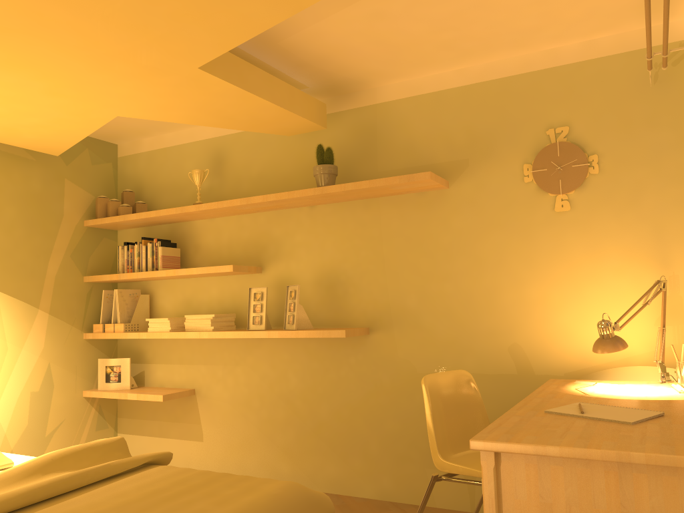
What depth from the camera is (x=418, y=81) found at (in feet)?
11.2

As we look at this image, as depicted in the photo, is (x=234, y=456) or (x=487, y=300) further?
(x=234, y=456)

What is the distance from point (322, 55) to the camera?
10.1 ft

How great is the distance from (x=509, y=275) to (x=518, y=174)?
0.53 m

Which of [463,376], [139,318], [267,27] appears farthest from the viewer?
[139,318]

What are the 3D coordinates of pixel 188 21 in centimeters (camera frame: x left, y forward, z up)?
(56, 216, 86)

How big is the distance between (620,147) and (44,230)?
139 inches

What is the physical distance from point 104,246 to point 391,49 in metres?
2.62

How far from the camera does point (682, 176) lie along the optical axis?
2.76 meters

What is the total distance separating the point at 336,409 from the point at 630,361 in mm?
1629

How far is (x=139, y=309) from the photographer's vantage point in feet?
13.7

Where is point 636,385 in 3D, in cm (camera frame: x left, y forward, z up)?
(-127, 256, -56)

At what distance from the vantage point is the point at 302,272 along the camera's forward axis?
12.2 feet

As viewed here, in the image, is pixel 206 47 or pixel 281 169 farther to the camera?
pixel 281 169

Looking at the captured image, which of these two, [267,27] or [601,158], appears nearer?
[267,27]

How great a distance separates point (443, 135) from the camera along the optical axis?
3320 mm

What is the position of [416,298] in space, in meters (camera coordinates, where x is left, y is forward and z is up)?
(-0.42, 3.34, -0.24)

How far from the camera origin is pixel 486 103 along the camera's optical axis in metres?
3.21

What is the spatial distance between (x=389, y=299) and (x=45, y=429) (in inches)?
95.2

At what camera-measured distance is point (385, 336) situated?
3.41 metres

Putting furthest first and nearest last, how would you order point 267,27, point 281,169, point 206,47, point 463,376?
point 281,169 > point 463,376 > point 206,47 > point 267,27

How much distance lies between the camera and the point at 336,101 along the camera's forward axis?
366 cm

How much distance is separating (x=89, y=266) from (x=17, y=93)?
5.59 ft
